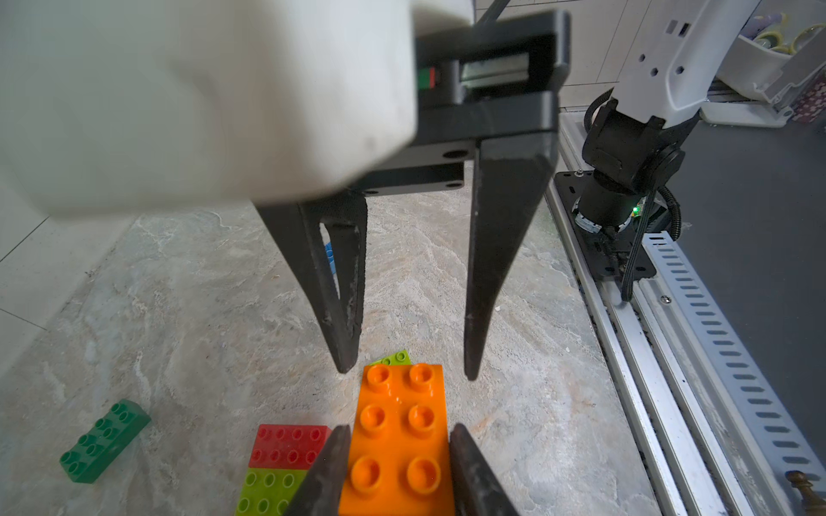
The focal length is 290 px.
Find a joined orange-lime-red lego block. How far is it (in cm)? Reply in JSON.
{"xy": [397, 482], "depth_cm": 7.8}
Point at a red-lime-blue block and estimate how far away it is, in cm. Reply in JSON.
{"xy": [288, 446], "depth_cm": 24.6}
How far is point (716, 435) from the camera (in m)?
0.260
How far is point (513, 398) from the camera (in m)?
0.291
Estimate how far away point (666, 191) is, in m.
0.352
